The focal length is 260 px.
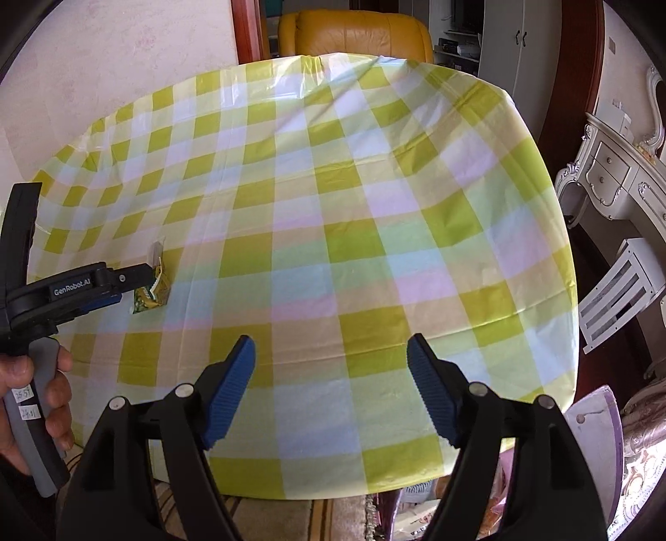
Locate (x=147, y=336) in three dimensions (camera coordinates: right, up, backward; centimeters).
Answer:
(-18.4, -6.2, -20.2)

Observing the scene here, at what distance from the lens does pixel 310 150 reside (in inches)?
14.25

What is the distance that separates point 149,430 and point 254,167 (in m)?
0.382

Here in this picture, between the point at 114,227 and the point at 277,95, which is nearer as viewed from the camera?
the point at 114,227

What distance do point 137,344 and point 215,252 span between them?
0.134 meters

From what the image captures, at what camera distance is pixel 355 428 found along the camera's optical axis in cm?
15.7

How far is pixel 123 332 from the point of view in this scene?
20.3cm

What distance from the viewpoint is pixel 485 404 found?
60mm

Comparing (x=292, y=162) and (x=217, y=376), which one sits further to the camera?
(x=292, y=162)

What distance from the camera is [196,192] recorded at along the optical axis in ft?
1.127

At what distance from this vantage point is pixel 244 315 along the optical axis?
21.6 cm

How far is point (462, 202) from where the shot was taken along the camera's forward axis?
0.820 feet

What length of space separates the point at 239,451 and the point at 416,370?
0.472 ft

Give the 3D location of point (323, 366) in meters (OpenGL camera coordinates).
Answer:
(-0.006, -0.070, -0.187)

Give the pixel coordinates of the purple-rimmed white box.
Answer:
(599, 411)

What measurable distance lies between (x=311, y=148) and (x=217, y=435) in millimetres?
386

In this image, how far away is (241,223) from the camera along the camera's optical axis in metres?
0.291

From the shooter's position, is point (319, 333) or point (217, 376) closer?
point (217, 376)
